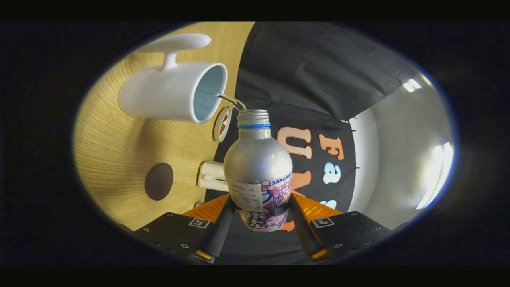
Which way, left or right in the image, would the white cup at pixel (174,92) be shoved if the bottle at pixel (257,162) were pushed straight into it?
left
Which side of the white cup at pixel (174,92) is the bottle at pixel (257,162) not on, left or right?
left
